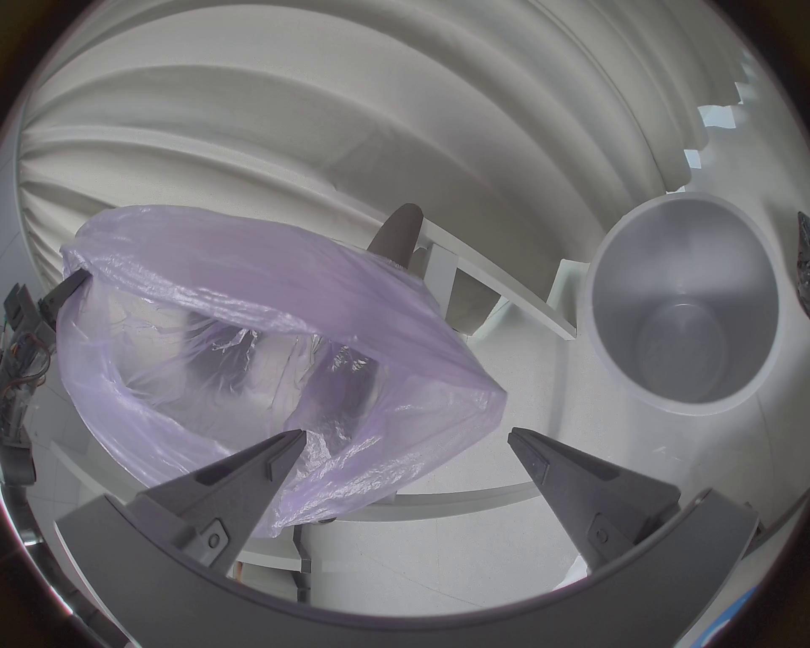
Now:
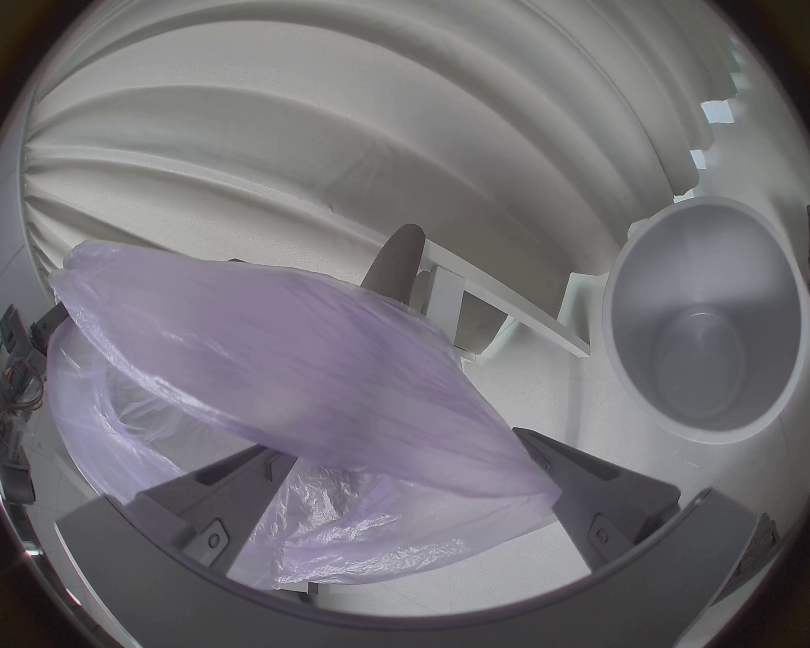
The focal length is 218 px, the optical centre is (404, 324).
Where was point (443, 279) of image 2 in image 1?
[438, 256]
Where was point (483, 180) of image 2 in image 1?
[481, 166]
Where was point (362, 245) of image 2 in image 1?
[362, 224]
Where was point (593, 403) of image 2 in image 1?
[577, 384]
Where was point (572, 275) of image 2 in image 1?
[563, 261]
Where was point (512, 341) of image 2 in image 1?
[503, 323]
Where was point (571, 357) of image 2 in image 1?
[558, 339]
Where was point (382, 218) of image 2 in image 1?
[383, 198]
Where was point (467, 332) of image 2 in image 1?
[459, 312]
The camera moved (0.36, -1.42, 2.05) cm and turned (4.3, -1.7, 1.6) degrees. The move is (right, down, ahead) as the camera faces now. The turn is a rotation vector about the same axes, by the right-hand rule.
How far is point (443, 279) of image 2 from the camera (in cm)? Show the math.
In image 1: (438, 256)
Lens distortion: small
Corrected for the turn = (438, 256) rotated by (-4.3, 1.7, -1.6) degrees = (442, 272)
Parallax in y = 272 − 279 = -7 px, too small to triangulate
Depth ≈ 22.8 cm
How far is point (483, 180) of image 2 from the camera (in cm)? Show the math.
In image 1: (481, 166)
Lens distortion: too large to triangulate
Depth ≈ 30.2 cm
